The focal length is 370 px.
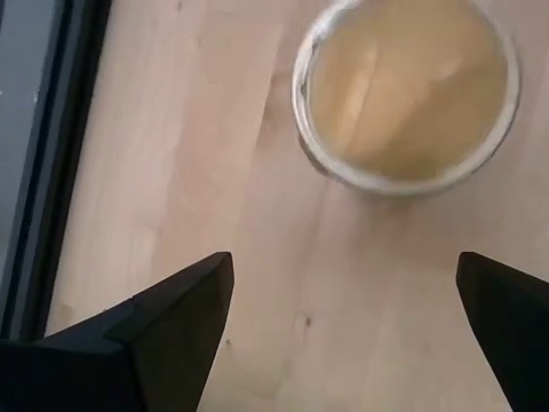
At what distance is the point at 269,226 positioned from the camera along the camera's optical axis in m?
0.21

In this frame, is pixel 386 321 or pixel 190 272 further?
pixel 386 321

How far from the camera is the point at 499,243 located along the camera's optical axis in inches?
7.10

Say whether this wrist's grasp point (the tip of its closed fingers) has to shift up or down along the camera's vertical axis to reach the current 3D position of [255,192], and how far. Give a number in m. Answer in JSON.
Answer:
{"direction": "up", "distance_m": 0.028}

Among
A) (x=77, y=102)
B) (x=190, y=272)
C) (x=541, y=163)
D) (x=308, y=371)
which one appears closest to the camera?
(x=190, y=272)

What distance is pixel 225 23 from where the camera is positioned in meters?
0.22

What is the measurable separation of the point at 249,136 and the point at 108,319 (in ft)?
0.52

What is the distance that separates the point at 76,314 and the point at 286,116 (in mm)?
184

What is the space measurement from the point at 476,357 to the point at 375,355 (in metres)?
0.05

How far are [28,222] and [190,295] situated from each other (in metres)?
0.21

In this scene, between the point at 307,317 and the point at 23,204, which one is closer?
the point at 307,317

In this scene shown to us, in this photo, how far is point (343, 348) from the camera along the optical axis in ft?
0.67

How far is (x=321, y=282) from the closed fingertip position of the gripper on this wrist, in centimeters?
10.1

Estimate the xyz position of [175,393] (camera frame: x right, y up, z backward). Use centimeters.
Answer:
(-1.9, -3.7, -7.5)

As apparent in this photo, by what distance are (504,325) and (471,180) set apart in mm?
123

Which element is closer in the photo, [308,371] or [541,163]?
[541,163]

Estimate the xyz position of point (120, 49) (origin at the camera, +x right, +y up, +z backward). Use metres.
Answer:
(-0.093, 0.096, -0.237)

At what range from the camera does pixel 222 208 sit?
221 millimetres

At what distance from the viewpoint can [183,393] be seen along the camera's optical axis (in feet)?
0.26

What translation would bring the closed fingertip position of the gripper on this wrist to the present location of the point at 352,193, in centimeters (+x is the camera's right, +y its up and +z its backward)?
(2.2, 2.7, -9.3)

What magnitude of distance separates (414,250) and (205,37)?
0.560 feet

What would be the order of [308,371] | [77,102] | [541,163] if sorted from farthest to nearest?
1. [77,102]
2. [308,371]
3. [541,163]

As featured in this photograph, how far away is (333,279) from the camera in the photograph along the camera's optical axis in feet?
0.67

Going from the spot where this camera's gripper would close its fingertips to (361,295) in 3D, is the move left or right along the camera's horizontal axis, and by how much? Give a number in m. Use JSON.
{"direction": "right", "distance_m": 0.027}

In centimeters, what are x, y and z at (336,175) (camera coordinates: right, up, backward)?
(3.5, 1.7, -20.1)

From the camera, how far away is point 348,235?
0.20 metres

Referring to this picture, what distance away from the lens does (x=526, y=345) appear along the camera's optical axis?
0.07m
